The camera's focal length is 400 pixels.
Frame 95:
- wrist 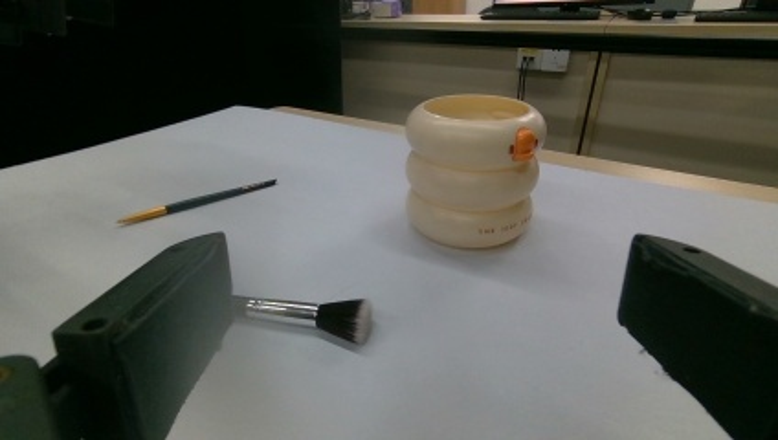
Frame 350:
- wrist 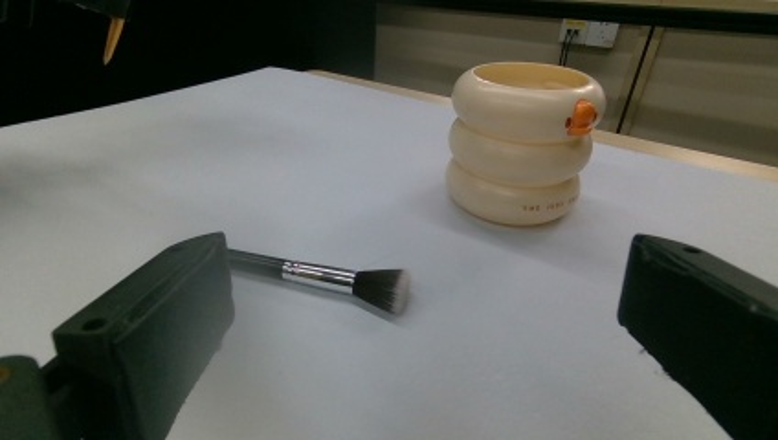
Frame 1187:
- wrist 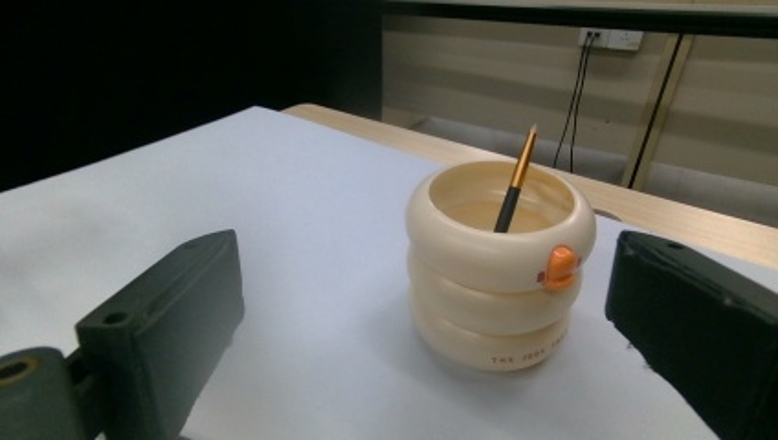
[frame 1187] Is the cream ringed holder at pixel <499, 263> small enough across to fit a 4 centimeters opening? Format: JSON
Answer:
{"answer": false}
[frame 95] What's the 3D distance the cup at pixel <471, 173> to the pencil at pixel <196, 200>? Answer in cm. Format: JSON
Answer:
{"answer_cm": 26}
